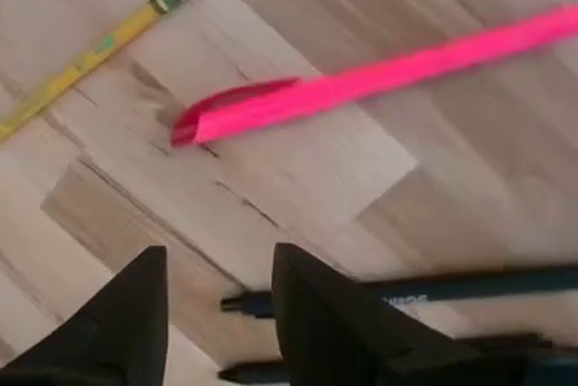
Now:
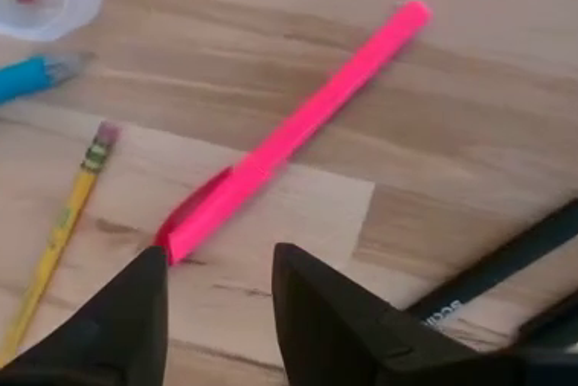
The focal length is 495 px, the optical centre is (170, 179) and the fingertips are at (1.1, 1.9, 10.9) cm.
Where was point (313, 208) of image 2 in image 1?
[347, 154]
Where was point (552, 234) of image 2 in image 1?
[543, 281]
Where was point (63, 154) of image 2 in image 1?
out of view
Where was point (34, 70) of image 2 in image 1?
out of view
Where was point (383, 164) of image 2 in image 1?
[439, 148]
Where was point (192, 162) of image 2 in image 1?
[262, 55]
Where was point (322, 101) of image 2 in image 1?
[425, 61]
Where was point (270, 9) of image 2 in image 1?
out of view
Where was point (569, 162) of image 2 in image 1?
out of view
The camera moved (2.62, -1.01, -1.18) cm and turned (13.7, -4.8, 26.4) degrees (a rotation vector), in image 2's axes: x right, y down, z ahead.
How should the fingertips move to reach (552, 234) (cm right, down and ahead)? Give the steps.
In image 1: (543, 281)
Lens distortion: small
Corrected for the turn = (543, 281) rotated by (-13.7, 4.8, -26.4) degrees = (663, 206)
Shift in x = 663 - 552 = 111 px
Pixels from centre = 663 - 170 = 493 px
Depth = (focal length * move right - pixels from centre * move ahead) / shift = (495 * 2.62 - 493 * (-1.18)) / 111 = (1296.9 - (-581.74)) / 111 = 1878.64 / 111 = 16.9 cm
Right of the camera ~ 13.2 cm
Down from the camera ~ 1.9 cm
From the fingertips = (right, down, depth) - fingertips = (13.2, 1.9, 16.9) - (1.1, 1.9, 10.9) = (12.1, 0.0, 6.0) cm
Would closing now pinch that exact spot? no
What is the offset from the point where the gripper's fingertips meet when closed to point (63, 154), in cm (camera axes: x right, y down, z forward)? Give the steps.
In image 1: out of view, so can't triangulate
Depth by eye ~ 21.3 cm
Right of the camera = (x - centre x) * depth / focal length = (63 - 170) * 21.3 / 495 = -4.6 cm
Down from the camera = (y - centre y) * depth / focal length = (154 - 179) * 21.3 / 495 = -1.1 cm
From the fingertips = (right, down, depth) - fingertips = (-4.6, -1.1, 21.3) - (1.1, 1.9, 10.9) = (-5.7, -3.0, 10.4) cm
Would closing now pinch that exact spot? no
